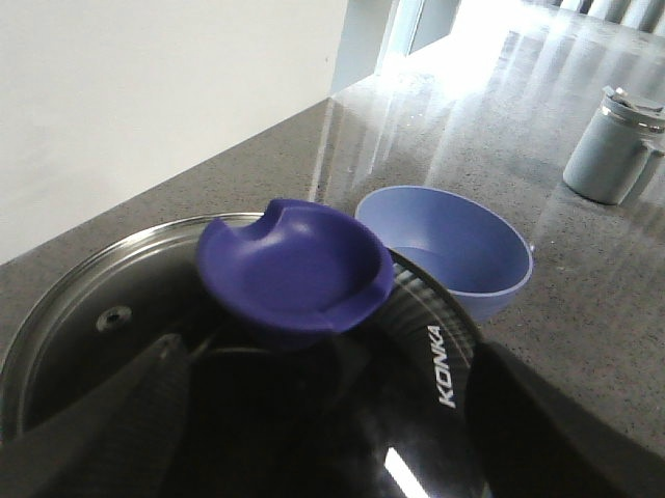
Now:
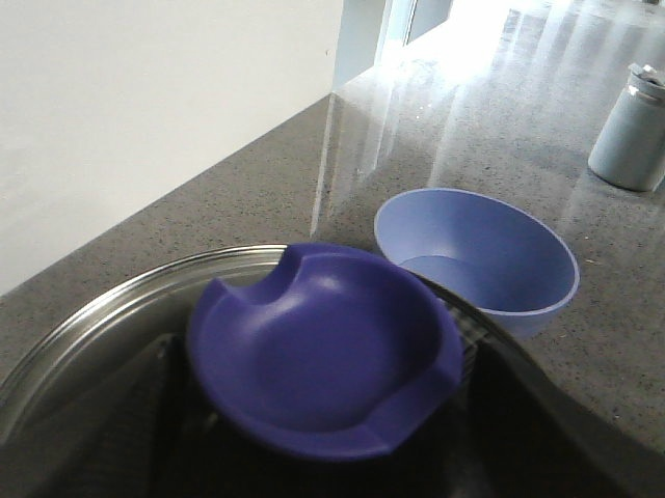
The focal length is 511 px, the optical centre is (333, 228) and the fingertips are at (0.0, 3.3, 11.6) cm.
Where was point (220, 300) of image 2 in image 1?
[220, 231]
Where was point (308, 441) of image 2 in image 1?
[277, 318]
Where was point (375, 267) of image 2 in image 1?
[338, 219]
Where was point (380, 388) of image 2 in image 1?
[333, 297]
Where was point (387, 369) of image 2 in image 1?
[340, 287]
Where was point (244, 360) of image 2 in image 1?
[236, 273]
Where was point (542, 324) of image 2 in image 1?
[496, 307]
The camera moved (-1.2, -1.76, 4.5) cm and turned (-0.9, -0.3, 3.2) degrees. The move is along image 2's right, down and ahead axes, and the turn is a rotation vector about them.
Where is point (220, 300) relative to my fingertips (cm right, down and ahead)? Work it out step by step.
Same point in image 1: (220, 231)
Lens distortion: small
Corrected for the turn = (220, 231) rotated by (0.9, 0.3, -3.2) degrees = (223, 229)
Shift in y = 229 − 300 = -71 px
Pixels from centre = 229 − 228 = 1 px
Depth = (focal length × move down − pixels from centre × move ahead) ÷ shift = (511 × (-1.76) − 1 × 4.5) ÷ (-71) = (-899.36 − 4.5) ÷ (-71) = -903.86 ÷ (-71) = 12.7 cm
Right of the camera = (x − centre x) × depth ÷ focal length = (220 − 333) × 12.7 ÷ 511 = -2.8 cm
Down from the camera = (y − centre y) × depth ÷ focal length = (300 − 228) × 12.7 ÷ 511 = 1.8 cm
From the fingertips = (right, down, depth) − fingertips = (-2.8, 1.8, 12.7) − (0.0, 3.3, 11.6) = (-2.8, -1.5, 1.1) cm
Between the fingers? no
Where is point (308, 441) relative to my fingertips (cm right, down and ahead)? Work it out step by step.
Same point in image 1: (277, 318)
Lens distortion: small
Corrected for the turn = (277, 318) rotated by (0.9, 0.3, -3.2) degrees = (285, 313)
Shift in y = 313 − 441 = -128 px
Pixels from centre = 313 − 228 = 85 px
Depth = (focal length × move down − pixels from centre × move ahead) ÷ shift = (511 × (-1.76) − 85 × 4.5) ÷ (-128) = (-899.36 − 382.5) ÷ (-128) = -1281.86 ÷ (-128) = 10.0 cm
Right of the camera = (x − centre x) × depth ÷ focal length = (308 − 333) × 10.0 ÷ 511 = -0.5 cm
Down from the camera = (y − centre y) × depth ÷ focal length = (441 − 228) × 10.0 ÷ 511 = 4.2 cm
From the fingertips = (right, down, depth) − fingertips = (-0.5, 4.2, 10.0) − (0.0, 3.3, 11.6) = (-0.5, 0.9, -1.6) cm
Between the fingers? yes
